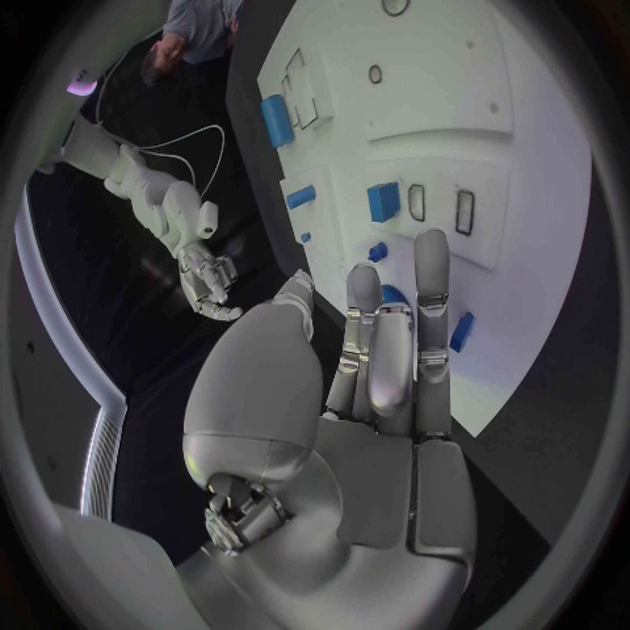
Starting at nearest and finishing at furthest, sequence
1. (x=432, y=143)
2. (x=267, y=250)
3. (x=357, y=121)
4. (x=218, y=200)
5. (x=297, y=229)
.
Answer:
(x=432, y=143)
(x=357, y=121)
(x=297, y=229)
(x=218, y=200)
(x=267, y=250)

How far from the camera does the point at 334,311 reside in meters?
0.37

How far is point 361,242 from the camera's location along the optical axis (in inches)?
8.02

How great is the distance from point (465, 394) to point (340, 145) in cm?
25.1

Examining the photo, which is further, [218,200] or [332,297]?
[218,200]

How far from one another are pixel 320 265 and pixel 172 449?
1.02 meters

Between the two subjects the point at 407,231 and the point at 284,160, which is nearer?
the point at 407,231

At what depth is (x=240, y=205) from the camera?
0.64 m

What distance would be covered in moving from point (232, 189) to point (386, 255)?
69.3 cm

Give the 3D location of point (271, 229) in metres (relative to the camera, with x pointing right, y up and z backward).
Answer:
(-0.162, 0.241, -0.582)

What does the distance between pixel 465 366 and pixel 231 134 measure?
2.633ft

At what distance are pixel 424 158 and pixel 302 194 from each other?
6.01 inches

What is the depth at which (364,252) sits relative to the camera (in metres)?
0.21

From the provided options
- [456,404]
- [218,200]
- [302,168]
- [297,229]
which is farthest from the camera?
[218,200]

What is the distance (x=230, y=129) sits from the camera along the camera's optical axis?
46.4 centimetres

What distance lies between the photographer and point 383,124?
99 mm

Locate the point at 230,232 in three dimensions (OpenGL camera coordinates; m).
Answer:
(-0.374, 0.284, -0.683)

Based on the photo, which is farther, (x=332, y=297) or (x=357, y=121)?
(x=332, y=297)

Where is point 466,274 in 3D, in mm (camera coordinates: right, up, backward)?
(109, 24, -102)

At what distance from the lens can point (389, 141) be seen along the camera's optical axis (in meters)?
0.11

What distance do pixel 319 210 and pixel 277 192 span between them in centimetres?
21.1

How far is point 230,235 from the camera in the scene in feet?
2.26

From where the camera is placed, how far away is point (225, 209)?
2.067 feet
